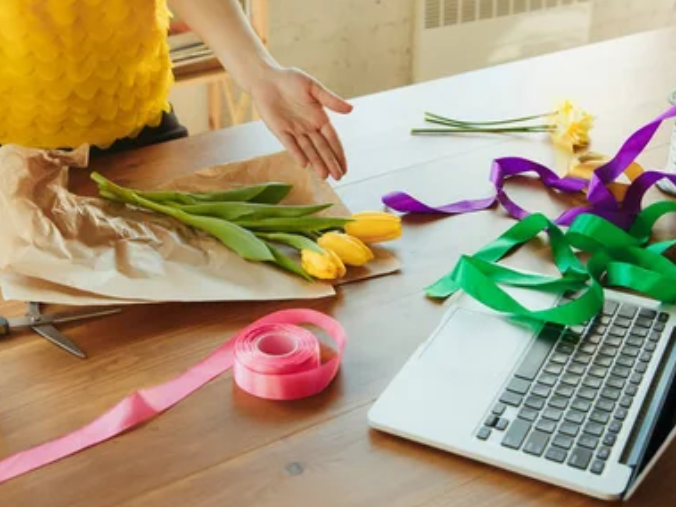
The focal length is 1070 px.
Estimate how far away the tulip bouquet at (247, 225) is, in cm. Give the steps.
Edges: (92, 173), (373, 257)
Real span ≈ 33.6 cm
Span in pixels = √((373 - 92)² + (257 - 173)²) = 293 px
Depth = focal length × real span / span in pixels = 1070 × 33.6 / 293 = 122.7 cm
